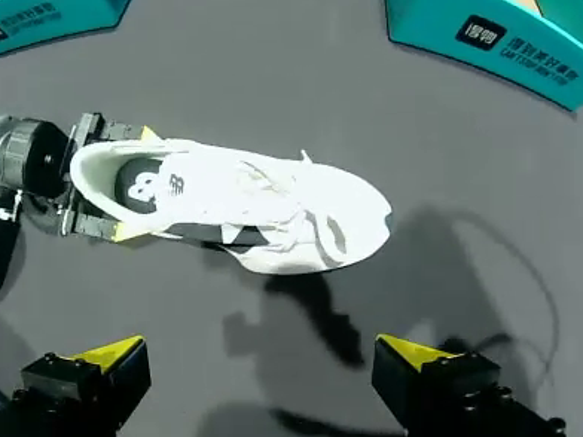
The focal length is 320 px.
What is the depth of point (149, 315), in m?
0.332
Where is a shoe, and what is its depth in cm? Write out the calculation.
Location: (286, 214)
Edge pixels: (224, 249), (235, 150)
Apparent span = sqrt((235 - 224)^2 + (249 - 150)^2) = 100 px
Actual span: about 8.3 cm
Depth = focal length * actual span / apparent span = 320 * 8.3 / 100 = 26.6 cm
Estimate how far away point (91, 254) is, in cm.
34.4
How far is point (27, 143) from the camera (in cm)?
21.3
